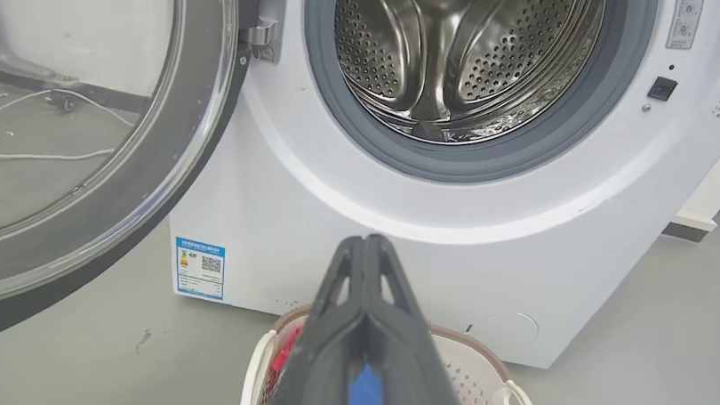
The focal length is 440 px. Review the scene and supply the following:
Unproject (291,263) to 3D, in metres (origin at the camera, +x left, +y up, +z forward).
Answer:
(0.096, -0.085, 0.604)

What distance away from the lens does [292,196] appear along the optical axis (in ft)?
1.771

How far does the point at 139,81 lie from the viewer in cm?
32.0

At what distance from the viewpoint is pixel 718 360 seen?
0.826m

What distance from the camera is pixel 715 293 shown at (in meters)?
1.023

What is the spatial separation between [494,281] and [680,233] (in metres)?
0.974

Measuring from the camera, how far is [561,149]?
49.6cm

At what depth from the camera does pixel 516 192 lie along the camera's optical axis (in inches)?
20.88

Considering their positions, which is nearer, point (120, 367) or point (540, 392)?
point (120, 367)

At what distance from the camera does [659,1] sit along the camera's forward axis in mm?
406

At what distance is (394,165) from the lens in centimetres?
52.6

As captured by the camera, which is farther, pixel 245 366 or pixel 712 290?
pixel 712 290

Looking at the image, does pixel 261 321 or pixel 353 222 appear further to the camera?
pixel 261 321

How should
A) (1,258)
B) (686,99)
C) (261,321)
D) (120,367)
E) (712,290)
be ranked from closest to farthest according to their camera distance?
(1,258) → (686,99) → (120,367) → (261,321) → (712,290)

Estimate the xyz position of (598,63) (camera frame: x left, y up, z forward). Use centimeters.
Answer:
(-25.2, 14.7, 45.7)

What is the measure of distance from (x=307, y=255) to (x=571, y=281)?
0.360m

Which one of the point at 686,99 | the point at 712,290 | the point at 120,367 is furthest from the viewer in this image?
the point at 712,290

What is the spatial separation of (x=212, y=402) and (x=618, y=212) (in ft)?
1.856

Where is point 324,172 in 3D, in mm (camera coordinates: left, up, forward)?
(43, 37, 537)

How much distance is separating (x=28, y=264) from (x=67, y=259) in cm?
2.1

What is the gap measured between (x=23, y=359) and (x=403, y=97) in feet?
2.407

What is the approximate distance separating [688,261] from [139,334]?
130.3 cm

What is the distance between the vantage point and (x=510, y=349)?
0.668 m
